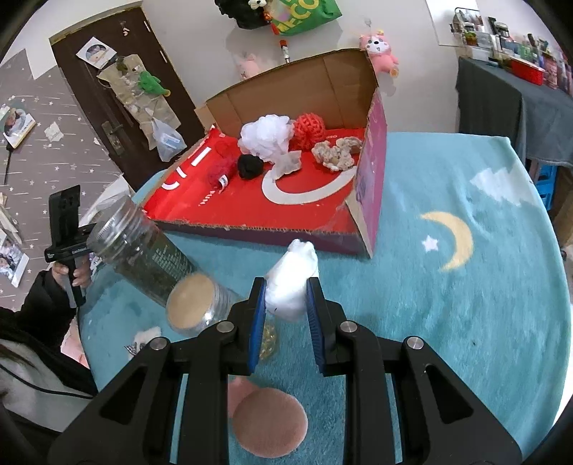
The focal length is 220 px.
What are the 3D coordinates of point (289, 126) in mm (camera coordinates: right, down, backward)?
(8, -164, -331)

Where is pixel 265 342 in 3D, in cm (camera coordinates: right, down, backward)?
(-1.4, 8.2, -14.3)

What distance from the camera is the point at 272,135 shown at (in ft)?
1.042

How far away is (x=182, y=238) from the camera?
1.019 feet

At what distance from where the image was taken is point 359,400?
0.142 ft

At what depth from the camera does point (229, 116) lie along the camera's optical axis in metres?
0.423

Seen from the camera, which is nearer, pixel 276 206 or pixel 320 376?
pixel 320 376

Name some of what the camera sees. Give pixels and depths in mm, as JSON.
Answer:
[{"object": "box", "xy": [370, 200], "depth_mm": 164}, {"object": "white fluffy wad", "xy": [292, 282], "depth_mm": 112}, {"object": "cork-lidded jar", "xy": [201, 304], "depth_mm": 106}]

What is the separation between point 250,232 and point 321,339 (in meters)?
0.141

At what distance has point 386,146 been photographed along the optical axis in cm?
25.7

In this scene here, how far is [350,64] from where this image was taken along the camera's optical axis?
0.255m

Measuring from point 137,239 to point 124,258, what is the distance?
0.74 inches

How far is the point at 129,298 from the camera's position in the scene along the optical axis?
0.265 meters

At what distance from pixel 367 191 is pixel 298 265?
0.271ft

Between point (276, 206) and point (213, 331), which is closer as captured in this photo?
point (213, 331)

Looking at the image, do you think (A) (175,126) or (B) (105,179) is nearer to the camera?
(B) (105,179)

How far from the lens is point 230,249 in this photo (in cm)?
25.0
